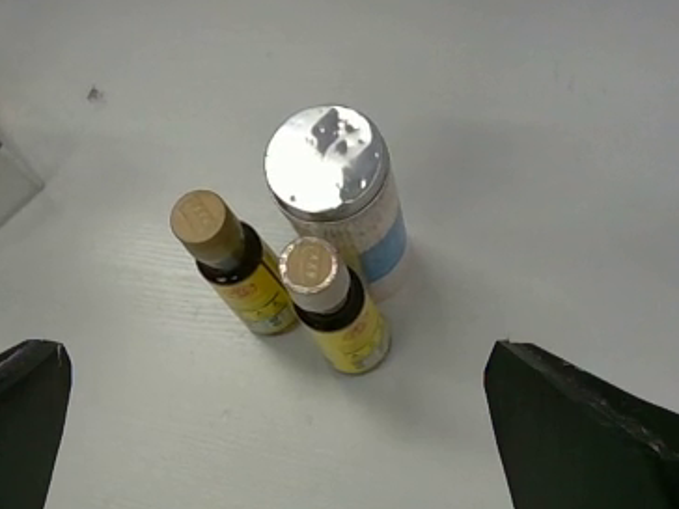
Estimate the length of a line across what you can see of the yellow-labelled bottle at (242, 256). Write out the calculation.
Real span ≈ 3.3 cm
Edges: (211, 283), (261, 241)
Span in the image = √((261 − 211)² + (283 − 241)²) = 65 px
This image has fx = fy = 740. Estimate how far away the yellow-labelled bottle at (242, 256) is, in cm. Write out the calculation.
Distance from the camera = focal length × real span ÷ span in the image = 740 × 3.3 ÷ 65 = 37.6 cm
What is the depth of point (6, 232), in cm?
54.8
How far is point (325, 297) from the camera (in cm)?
32.2
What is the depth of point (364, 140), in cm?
33.6
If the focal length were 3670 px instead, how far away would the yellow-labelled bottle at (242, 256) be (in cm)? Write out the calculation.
Distance from the camera = focal length × real span ÷ span in the image = 3670 × 3.3 ÷ 65 = 186.3 cm
